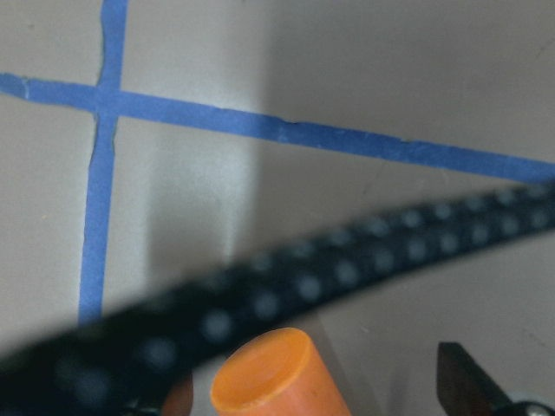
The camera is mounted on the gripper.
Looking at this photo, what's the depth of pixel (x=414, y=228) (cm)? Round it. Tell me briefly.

About 17 cm.

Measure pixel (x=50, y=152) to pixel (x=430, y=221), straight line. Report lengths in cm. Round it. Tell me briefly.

roughly 16 cm

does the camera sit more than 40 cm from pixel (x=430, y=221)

No.

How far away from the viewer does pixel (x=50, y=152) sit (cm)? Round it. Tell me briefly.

16 cm from the camera.

